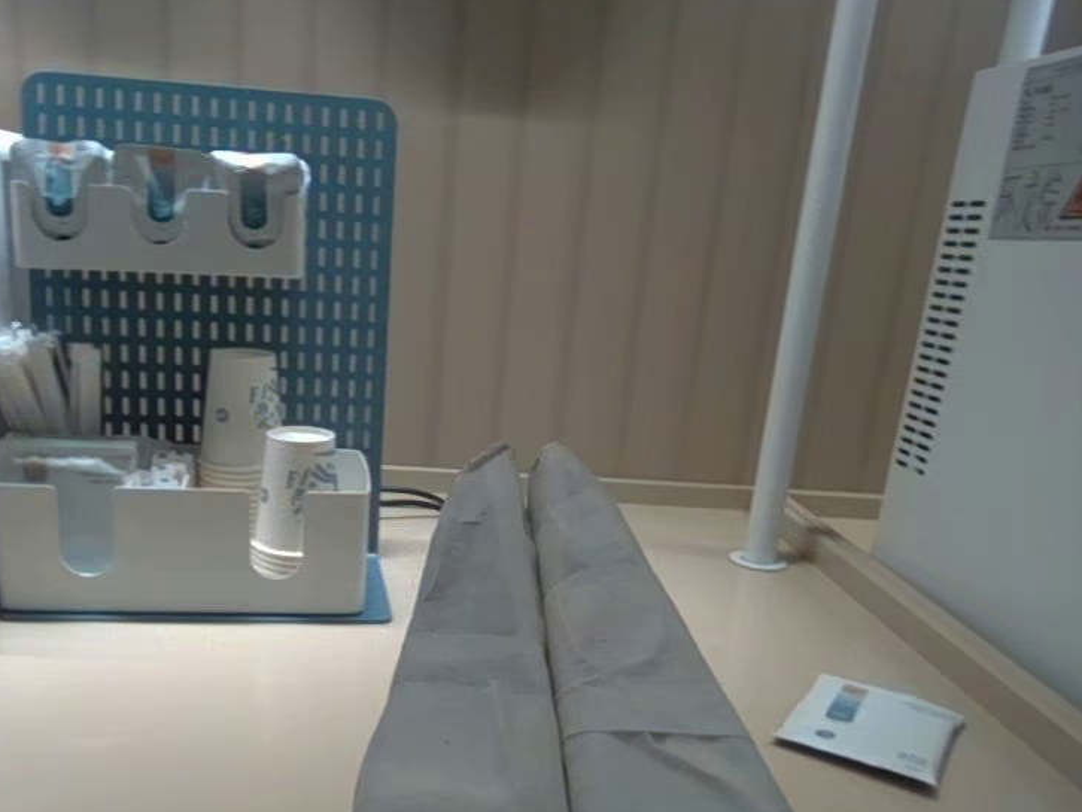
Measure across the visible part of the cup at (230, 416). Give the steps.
Physical span ~ 6.3 cm
Edge pixels: (203, 414), (281, 422)
Span in the image = sqrt((281 - 203)**2 + (422 - 414)**2) = 78 px
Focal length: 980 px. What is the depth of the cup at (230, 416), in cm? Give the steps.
Depth = focal length * physical span / span in the image = 980 * 6.3 / 78 = 79.2 cm
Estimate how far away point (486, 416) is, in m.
1.134
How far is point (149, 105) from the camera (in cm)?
76.0
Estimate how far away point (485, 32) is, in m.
1.003
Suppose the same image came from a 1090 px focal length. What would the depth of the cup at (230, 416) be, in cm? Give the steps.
Depth = focal length * physical span / span in the image = 1090 * 6.3 / 78 = 88.0 cm
